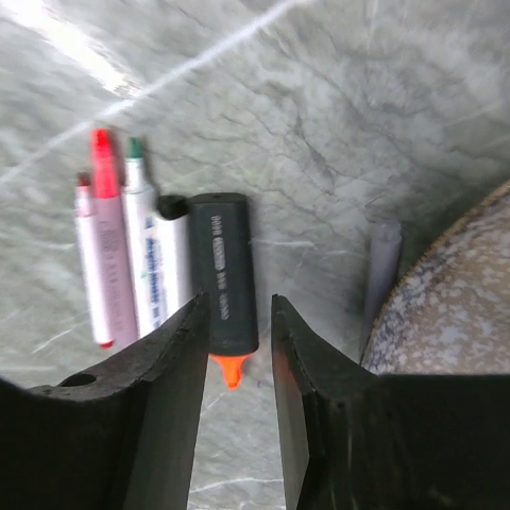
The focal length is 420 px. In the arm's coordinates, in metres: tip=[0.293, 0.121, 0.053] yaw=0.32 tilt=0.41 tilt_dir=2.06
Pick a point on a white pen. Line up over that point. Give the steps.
White pen: pixel (86, 220)
Spot straight below the gripper: (245, 270)
Offset right in the image ≈ -0.065 m
Offset up in the image ≈ 0.019 m
Image right, in the arm's axes = (cos(yaw), sin(yaw)) = (cos(0.32), sin(0.32)) = (0.949, 0.315)
Image up, in the arm's axes = (-sin(yaw), cos(yaw)) = (-0.315, 0.949)
Move = offset right × image right + offset up × image up = -0.065 × (0.949, 0.315) + 0.019 × (-0.315, 0.949) = (-0.068, -0.002) m
Goal = tip + move = (0.293, 0.121) + (-0.068, -0.002) = (0.225, 0.119) m
Length of the move = √((-0.068)² + (-0.002)²) = 0.068 m
Already lined up (within 0.02 m)? 0.068 ≥ 0.02, so no
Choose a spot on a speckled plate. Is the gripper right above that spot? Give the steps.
Speckled plate: pixel (471, 310)
Spot straight below the gripper: (245, 270)
Offset right in the image ≈ 0.096 m
Offset up in the image ≈ -0.019 m
Image right, in the arm's axes = (cos(yaw), sin(yaw)) = (cos(0.32), sin(0.32)) = (0.949, 0.315)
Image up, in the arm's axes = (-sin(yaw), cos(yaw)) = (-0.315, 0.949)
Move = offset right × image right + offset up × image up = 0.096 × (0.949, 0.315) + (-0.019) × (-0.315, 0.949) = (0.097, 0.012) m
Goal = tip + move = (0.293, 0.121) + (0.097, 0.012) = (0.390, 0.133) m
Length of the move = √(0.097² + 0.012²) = 0.098 m
Lined up (within 0.02 m)? 0.098 ≥ 0.02, so no
